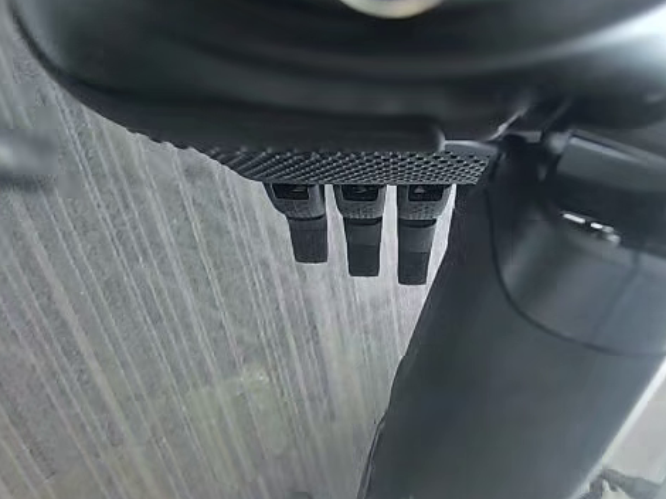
(1) If you measured from the camera, would the spot at column 306, row 481 or the spot at column 493, row 387 be closer?
Solution: The spot at column 493, row 387
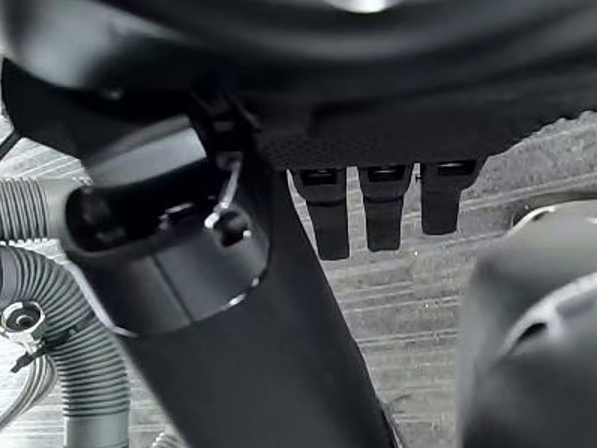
(2) If you measured from the camera, would the spot at column 107, row 265 or the spot at column 39, row 150 be closer?
Solution: The spot at column 107, row 265
